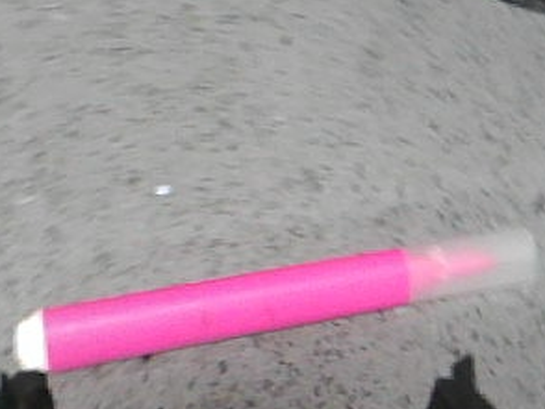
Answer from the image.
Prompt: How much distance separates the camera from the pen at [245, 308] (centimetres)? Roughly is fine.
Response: 22 cm

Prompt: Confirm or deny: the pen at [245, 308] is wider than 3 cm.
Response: no

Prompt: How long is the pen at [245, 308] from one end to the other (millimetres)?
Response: 136 mm

